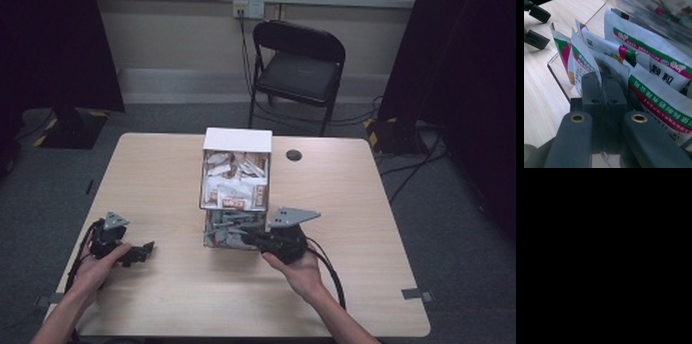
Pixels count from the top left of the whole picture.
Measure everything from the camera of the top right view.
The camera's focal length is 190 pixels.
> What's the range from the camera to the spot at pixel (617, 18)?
Somewhere near 12.1 cm.
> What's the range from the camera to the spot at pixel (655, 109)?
Somewhere near 12.6 cm.
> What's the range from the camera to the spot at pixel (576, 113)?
Somewhere near 7.3 cm.
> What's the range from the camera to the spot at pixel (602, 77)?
Somewhere near 11.1 cm.
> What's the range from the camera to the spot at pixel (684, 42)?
Somewhere near 10.5 cm.
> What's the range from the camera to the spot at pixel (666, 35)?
Somewhere near 10.9 cm.
